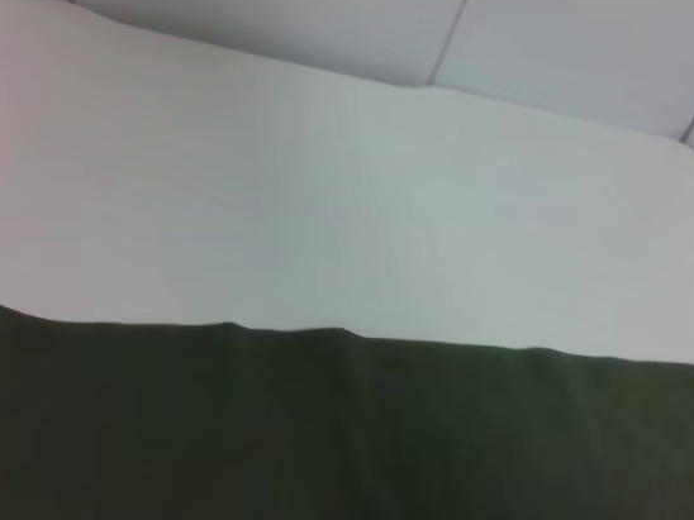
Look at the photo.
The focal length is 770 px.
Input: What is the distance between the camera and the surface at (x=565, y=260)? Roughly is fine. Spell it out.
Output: sixty-five centimetres
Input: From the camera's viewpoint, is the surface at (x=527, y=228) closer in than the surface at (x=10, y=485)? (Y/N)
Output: N
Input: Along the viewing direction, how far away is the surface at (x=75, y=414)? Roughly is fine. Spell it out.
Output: thirty-four centimetres
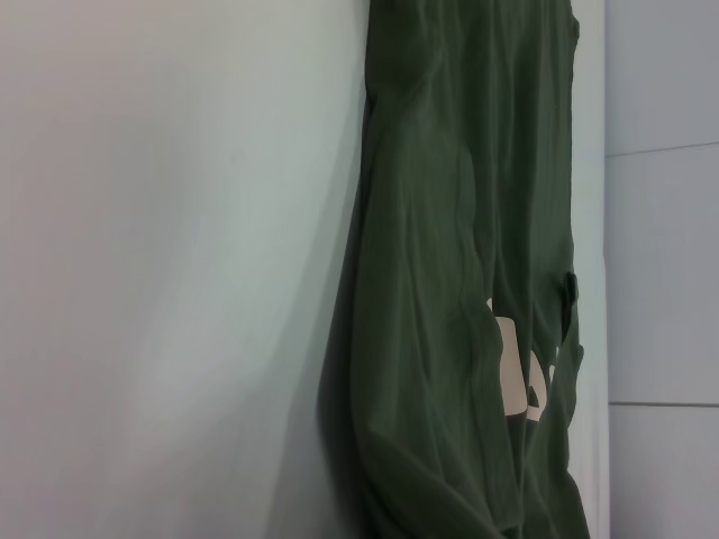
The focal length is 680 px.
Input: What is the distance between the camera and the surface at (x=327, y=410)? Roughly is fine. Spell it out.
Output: twenty-one centimetres
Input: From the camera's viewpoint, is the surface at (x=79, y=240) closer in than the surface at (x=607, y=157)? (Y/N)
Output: Y
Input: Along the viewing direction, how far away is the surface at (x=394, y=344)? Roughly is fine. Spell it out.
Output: twenty-three centimetres
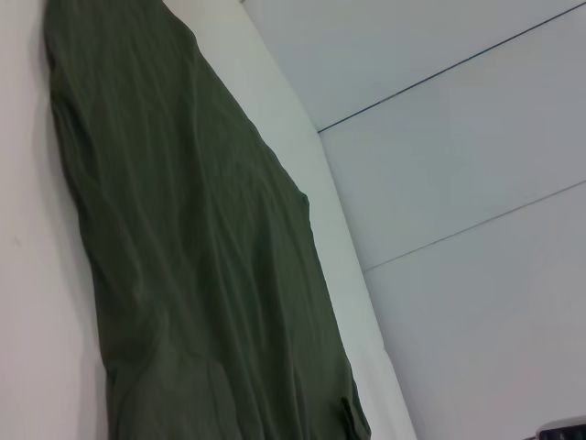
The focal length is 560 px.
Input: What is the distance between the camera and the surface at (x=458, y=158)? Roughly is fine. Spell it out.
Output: one hundred fifteen centimetres
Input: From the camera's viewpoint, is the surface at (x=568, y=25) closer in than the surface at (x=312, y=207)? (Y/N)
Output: N
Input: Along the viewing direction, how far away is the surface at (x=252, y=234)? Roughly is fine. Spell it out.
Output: fifty-four centimetres
